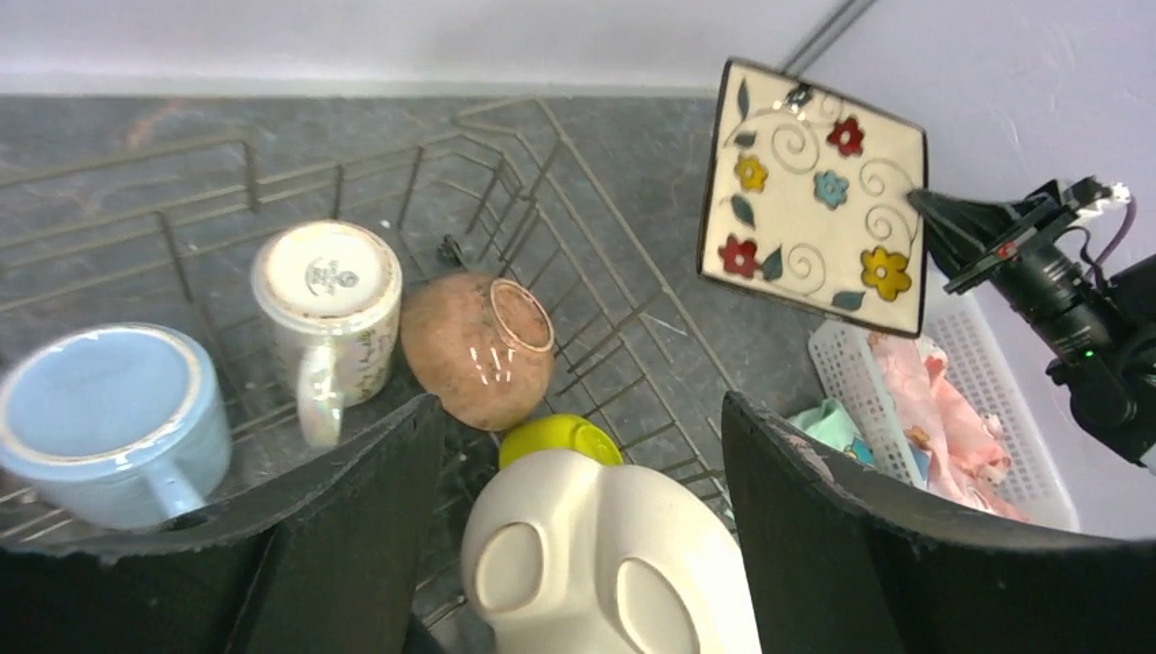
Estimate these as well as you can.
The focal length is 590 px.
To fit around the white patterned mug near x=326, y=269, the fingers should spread 8.0 cm.
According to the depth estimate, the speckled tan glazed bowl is 41.4 cm from the camera.
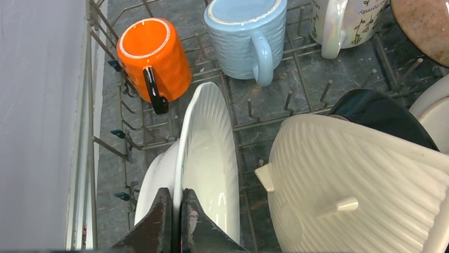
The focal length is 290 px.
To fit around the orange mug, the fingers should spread 8.0 cm.
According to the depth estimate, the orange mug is 35.9 cm from the camera.
